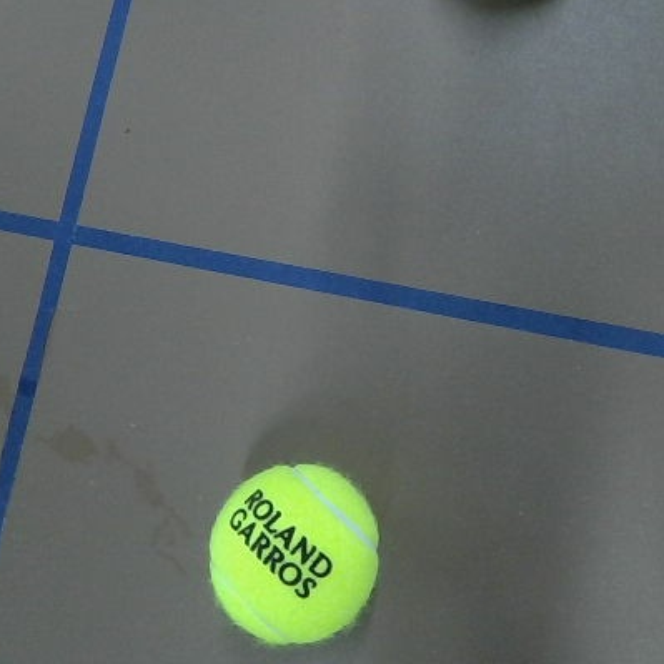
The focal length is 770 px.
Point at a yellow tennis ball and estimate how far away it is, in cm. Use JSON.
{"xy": [293, 538], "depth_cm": 28.9}
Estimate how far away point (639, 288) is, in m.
0.338
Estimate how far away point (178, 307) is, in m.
0.376
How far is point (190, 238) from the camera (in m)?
0.379
